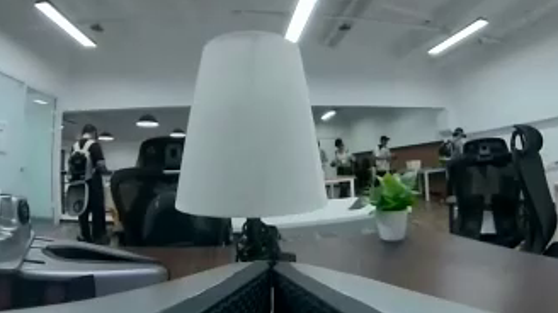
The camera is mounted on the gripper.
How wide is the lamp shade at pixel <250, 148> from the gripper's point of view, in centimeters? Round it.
Approximately 11 centimetres.
